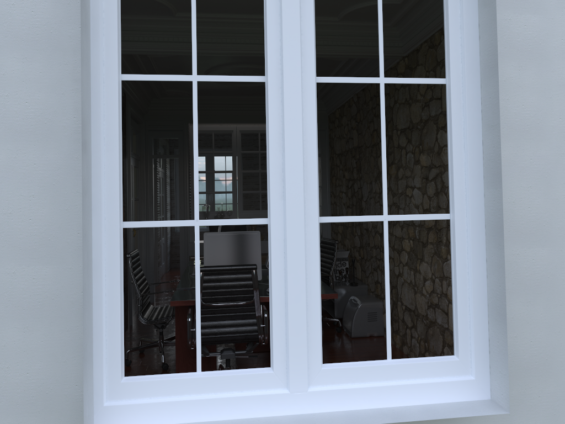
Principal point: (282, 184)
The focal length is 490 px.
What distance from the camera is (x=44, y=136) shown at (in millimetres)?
1867

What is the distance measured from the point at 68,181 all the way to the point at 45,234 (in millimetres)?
217

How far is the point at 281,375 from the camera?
72.2 inches

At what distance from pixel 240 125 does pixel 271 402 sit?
631 cm

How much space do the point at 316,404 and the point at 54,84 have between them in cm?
157

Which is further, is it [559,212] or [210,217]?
[210,217]

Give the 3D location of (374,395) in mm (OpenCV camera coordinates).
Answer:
(350, 803, 1861)

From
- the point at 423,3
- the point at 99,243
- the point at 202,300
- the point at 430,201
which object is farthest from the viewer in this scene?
the point at 430,201

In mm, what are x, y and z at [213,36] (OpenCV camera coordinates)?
(-593, -1276, 4216)

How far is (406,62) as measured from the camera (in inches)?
177

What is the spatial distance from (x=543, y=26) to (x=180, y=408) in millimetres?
2171

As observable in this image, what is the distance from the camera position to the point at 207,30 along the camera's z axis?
418cm

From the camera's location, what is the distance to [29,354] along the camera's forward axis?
1.83 metres

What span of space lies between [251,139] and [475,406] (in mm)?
6301

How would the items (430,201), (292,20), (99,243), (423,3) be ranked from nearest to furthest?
(99,243) → (292,20) → (423,3) → (430,201)

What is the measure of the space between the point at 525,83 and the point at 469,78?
36 cm

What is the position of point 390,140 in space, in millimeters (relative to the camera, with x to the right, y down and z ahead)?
(1090, -444, 4912)

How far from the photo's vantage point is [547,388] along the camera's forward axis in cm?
210

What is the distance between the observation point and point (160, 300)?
7349 mm

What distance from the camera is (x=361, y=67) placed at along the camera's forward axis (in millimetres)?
5531

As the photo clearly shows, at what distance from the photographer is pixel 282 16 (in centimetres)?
186

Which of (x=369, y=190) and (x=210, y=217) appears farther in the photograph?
(x=210, y=217)

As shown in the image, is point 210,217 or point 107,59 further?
point 210,217
